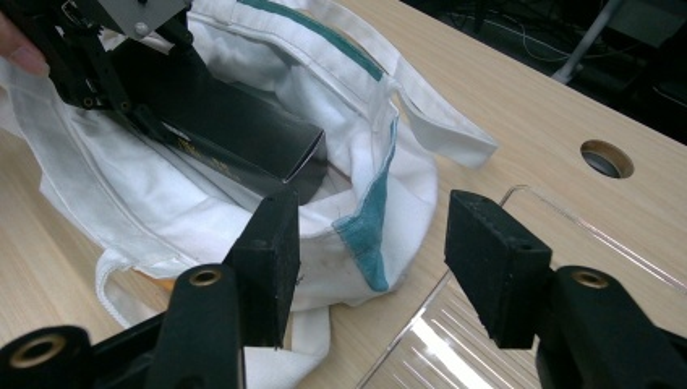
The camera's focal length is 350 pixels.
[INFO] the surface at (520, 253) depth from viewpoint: 0.069m
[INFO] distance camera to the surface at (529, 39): 1.665m
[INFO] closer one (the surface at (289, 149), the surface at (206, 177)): the surface at (289, 149)
